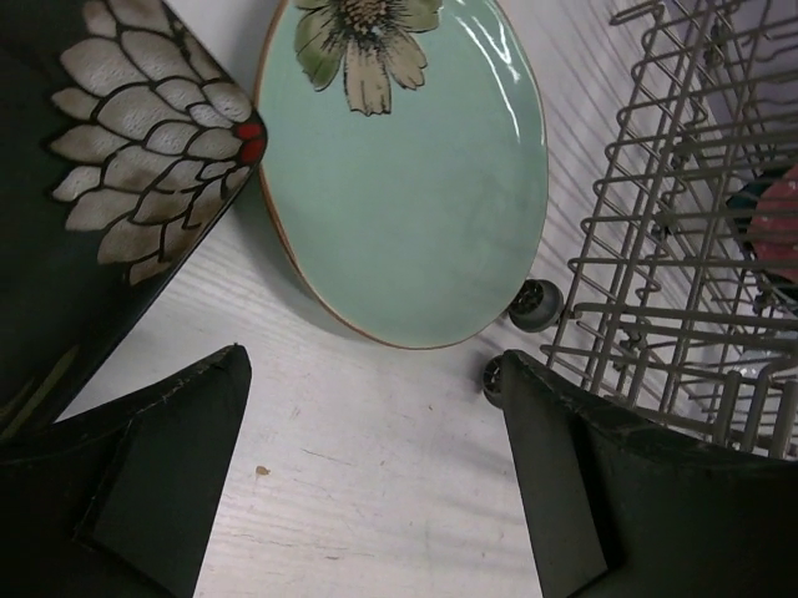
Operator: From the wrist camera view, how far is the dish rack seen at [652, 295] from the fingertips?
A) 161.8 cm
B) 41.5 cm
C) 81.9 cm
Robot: B)
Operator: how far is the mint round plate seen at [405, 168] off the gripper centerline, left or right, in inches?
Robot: right by 0.5 in
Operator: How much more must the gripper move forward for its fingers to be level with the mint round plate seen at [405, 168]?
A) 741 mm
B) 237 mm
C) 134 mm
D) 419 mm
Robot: C)
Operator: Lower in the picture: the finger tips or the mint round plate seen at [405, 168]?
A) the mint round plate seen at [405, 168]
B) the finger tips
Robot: B)
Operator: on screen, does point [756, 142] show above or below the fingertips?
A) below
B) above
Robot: B)
